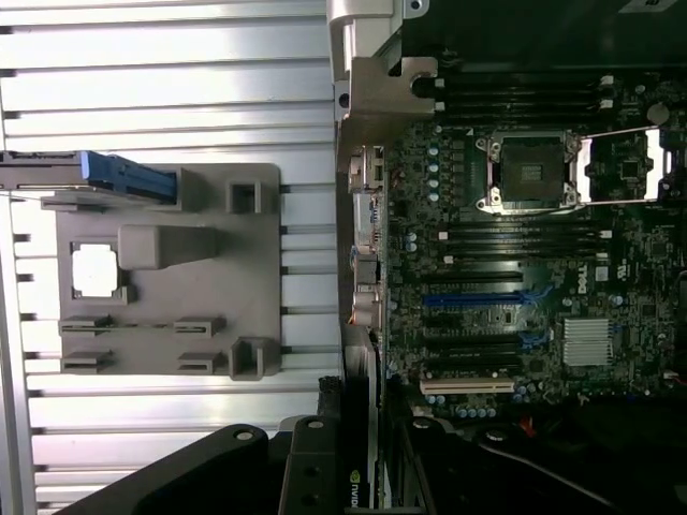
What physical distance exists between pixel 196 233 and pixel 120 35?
0.217 meters

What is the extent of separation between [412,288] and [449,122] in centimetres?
15.5

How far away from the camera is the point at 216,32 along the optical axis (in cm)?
40.1

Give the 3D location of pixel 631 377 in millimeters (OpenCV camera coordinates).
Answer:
(278, 110, 402)

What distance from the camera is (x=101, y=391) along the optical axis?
42.8cm

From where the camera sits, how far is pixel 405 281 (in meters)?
0.397

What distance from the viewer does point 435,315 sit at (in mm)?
399

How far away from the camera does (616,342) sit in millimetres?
399

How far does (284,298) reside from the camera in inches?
16.53

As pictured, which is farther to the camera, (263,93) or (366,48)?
(263,93)

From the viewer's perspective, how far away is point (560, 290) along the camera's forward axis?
396 mm

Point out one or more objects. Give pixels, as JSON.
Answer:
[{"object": "gpu", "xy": [363, 376]}]

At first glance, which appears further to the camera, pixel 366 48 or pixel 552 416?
pixel 552 416

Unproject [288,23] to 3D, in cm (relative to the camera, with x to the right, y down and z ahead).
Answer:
(-5.2, -22.8, 39.8)

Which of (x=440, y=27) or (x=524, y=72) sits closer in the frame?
(x=440, y=27)

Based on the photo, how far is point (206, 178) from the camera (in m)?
0.406

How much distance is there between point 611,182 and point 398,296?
0.732 feet

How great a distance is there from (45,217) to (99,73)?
15.2 centimetres
